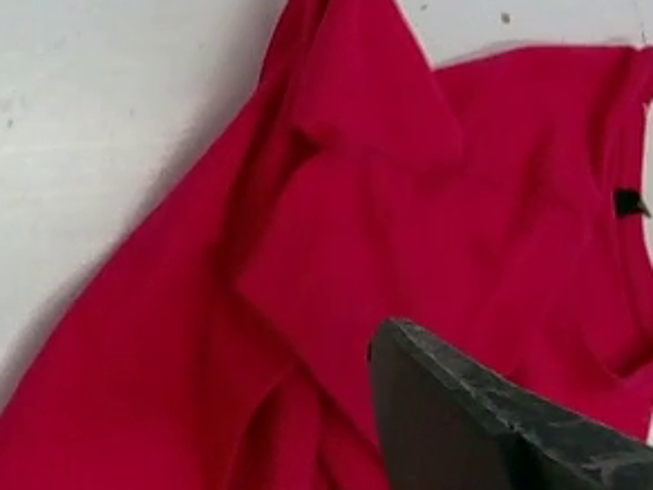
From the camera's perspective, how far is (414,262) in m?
0.410

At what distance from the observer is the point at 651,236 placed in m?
0.548

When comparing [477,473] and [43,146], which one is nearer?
[477,473]

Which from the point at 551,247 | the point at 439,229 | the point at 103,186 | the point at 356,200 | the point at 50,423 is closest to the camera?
the point at 50,423

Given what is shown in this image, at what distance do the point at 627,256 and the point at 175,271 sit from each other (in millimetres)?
288

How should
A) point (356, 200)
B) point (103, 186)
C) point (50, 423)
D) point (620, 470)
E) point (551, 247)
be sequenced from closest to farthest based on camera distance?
1. point (620, 470)
2. point (50, 423)
3. point (103, 186)
4. point (356, 200)
5. point (551, 247)

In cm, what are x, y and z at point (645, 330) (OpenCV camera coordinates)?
(17.6, 4.8, 53.7)

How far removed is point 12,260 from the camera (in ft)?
1.032

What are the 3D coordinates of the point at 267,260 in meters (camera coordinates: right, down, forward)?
(-0.024, 0.006, 0.343)

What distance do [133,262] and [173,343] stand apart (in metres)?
0.036

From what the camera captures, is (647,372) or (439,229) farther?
(647,372)

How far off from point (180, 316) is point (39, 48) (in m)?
0.117

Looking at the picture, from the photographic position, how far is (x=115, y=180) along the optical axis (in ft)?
1.112

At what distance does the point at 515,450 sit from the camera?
94 millimetres

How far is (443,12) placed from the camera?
1.456ft

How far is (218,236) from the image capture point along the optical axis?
34.8 centimetres

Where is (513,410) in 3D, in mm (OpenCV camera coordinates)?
(21, 19, 105)

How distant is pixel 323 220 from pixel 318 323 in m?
0.041

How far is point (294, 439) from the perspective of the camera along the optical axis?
0.358m

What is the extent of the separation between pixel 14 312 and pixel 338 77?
152mm

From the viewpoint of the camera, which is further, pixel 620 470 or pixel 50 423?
pixel 50 423

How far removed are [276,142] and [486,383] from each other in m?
0.241

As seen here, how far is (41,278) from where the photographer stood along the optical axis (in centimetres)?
32.2
